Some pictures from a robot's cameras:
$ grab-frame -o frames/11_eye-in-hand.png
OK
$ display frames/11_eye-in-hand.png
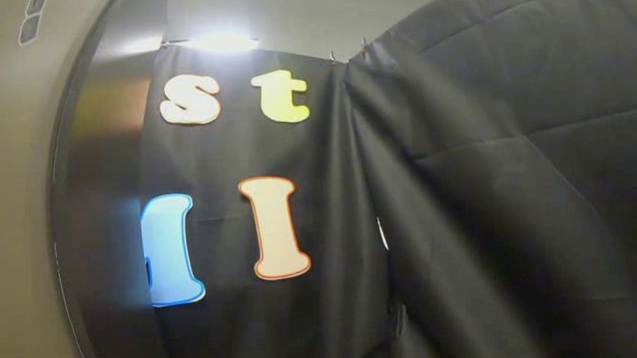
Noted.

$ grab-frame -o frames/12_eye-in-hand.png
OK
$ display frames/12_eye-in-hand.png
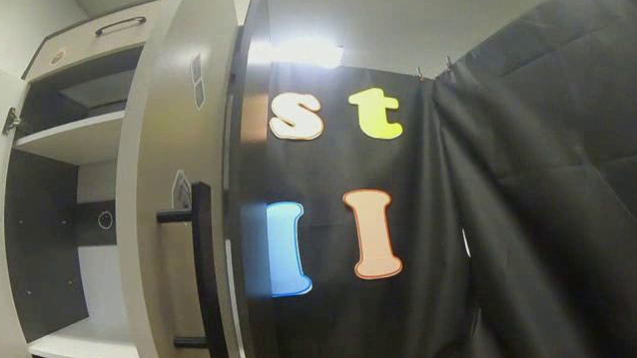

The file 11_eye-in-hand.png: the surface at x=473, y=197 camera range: 67.2 cm
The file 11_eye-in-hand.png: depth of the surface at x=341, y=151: 110.4 cm
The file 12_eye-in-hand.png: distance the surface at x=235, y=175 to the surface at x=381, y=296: 72.4 cm
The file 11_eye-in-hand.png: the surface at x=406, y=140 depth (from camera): 90.1 cm
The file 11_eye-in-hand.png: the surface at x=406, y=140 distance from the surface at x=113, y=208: 76.6 cm
